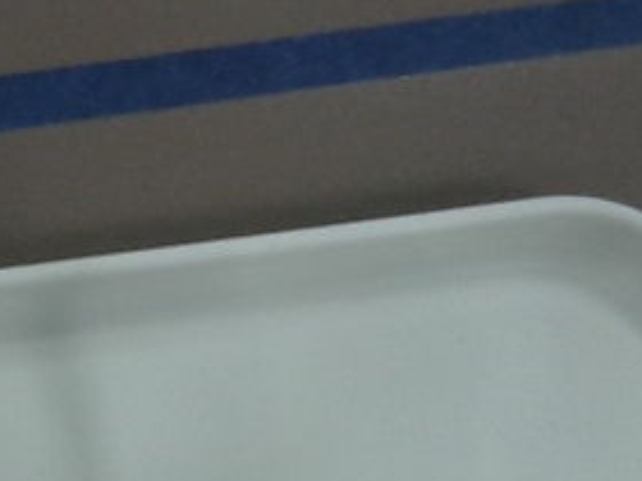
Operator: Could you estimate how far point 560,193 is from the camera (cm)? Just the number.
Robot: 19.6
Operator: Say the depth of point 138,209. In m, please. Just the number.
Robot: 0.179
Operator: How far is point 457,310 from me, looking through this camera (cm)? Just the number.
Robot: 18.8
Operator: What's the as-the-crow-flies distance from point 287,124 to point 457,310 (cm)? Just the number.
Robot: 4.3
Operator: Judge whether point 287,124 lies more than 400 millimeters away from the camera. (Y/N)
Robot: N
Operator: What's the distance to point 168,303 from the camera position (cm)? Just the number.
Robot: 17.5
